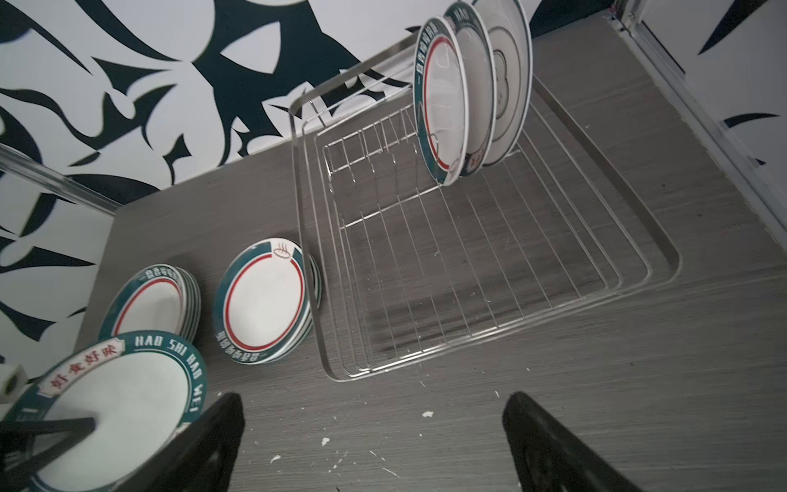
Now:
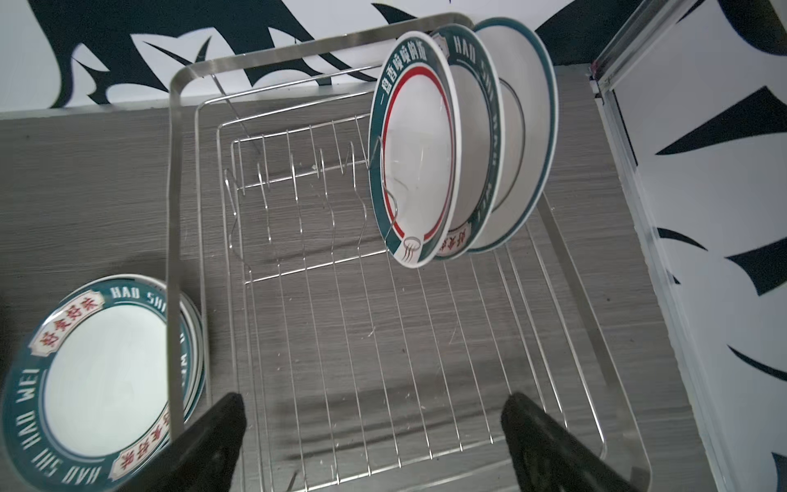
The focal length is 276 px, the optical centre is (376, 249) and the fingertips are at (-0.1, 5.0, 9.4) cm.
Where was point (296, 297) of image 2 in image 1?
[377, 239]
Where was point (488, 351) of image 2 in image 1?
[542, 249]
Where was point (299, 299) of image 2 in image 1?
[379, 240]
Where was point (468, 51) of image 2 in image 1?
[463, 14]
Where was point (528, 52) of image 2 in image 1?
[507, 3]
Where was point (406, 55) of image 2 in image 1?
[428, 34]
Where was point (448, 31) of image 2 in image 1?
[451, 9]
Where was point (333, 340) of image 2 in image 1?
[408, 263]
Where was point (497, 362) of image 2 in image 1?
[552, 256]
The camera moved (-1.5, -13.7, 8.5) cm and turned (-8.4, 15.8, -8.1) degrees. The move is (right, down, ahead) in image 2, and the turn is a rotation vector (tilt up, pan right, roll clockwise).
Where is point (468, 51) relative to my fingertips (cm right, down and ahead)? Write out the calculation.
In image 1: (463, 14)
Lens distortion: small, but non-square pixels can throw off triangulation
Depth ≈ 19.2 cm
Right of the camera ≈ 6.5 cm
Down from the camera ≈ -13.0 cm
Offset = (right, down, depth) − fingertips = (6.5, -13.0, 19.2) − (-0.1, 5.0, 9.4) = (6.6, -18.0, 9.8) cm
Would closing now pinch that exact spot? no
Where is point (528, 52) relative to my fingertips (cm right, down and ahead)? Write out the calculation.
In image 1: (507, 3)
Lens distortion: small, but non-square pixels can throw off triangulation
Depth ≈ 18.3 cm
Right of the camera ≈ 10.2 cm
Down from the camera ≈ -12.3 cm
Offset = (right, down, depth) − fingertips = (10.2, -12.3, 18.3) − (-0.1, 5.0, 9.4) = (10.3, -17.3, 8.9) cm
Would closing now pinch that exact spot? no
